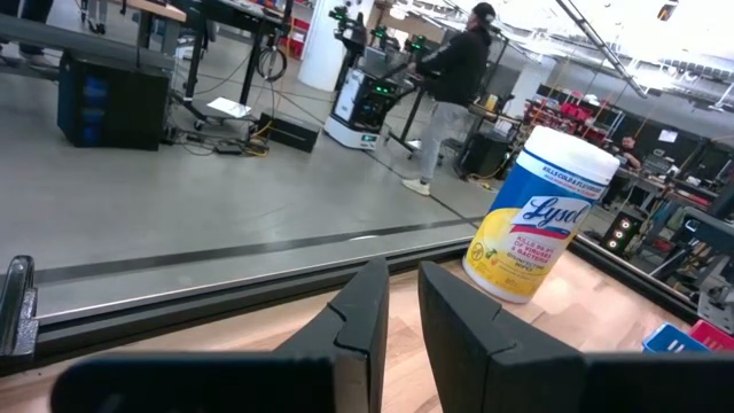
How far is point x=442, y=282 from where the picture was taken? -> 8.8cm.
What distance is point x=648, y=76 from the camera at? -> 405.0cm.
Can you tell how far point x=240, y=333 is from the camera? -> 25.2cm.
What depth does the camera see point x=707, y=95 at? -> 385.1cm.
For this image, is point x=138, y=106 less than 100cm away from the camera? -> No.
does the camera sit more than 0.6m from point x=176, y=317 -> No.
